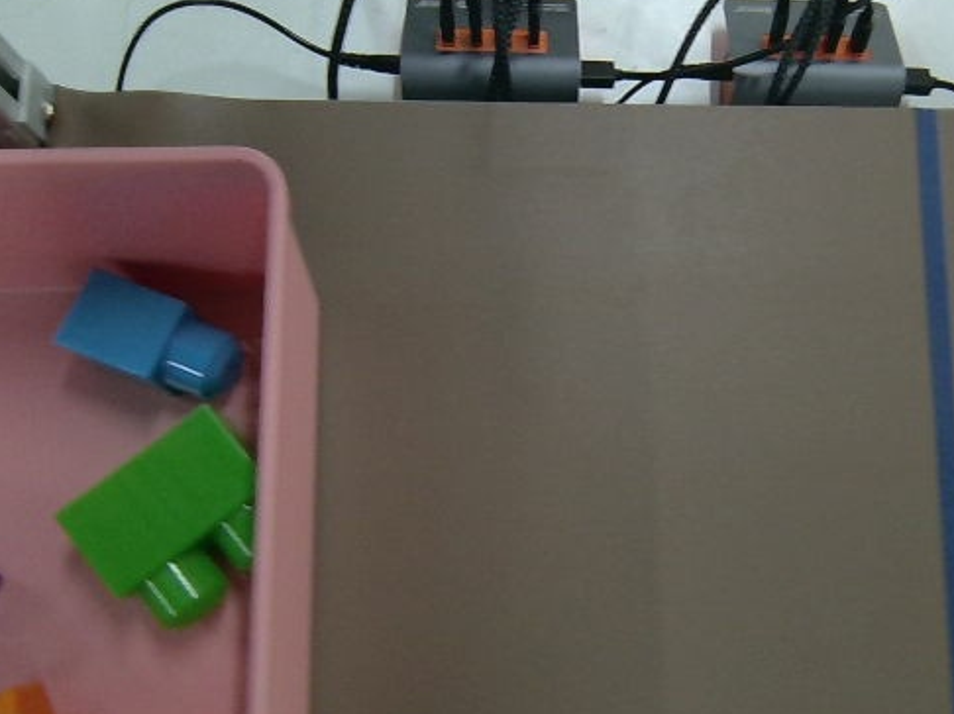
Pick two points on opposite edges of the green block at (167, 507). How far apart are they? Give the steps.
Actual span ≈ 5.7 cm
Endpoints: (132, 459), (226, 587)
Apparent span = sqrt((226 - 132)^2 + (587 - 459)^2) = 159 px
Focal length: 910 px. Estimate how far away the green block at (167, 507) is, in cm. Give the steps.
Distance from the camera = focal length * actual span / apparent span = 910 * 5.7 / 159 = 32.6 cm
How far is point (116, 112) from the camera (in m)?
0.375
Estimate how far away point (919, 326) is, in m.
0.384
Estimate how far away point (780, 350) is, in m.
0.378
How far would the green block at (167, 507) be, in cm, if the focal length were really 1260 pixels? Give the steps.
Distance from the camera = focal length * actual span / apparent span = 1260 * 5.7 / 159 = 45.2 cm
